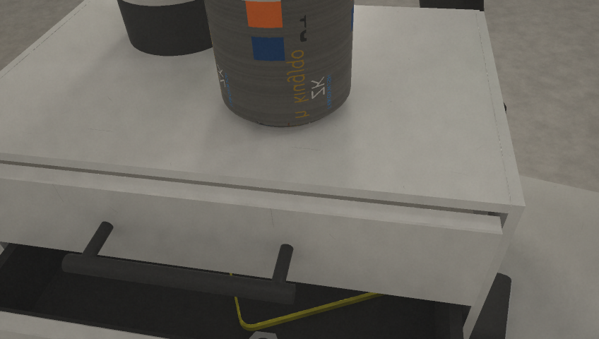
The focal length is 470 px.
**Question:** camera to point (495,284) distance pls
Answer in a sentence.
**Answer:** The depth of point (495,284) is 657 millimetres.

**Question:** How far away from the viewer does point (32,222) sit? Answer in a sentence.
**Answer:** Looking through the camera, point (32,222) is about 310 millimetres away.

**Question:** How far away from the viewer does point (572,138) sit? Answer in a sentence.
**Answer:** In this image, the depth of point (572,138) is roughly 1795 millimetres.

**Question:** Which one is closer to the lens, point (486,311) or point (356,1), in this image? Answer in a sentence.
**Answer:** Point (486,311) and point (356,1) differ in depth, and the closer of them is point (486,311).

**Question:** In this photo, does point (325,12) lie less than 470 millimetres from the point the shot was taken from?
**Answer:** yes

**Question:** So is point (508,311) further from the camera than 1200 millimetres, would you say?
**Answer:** no

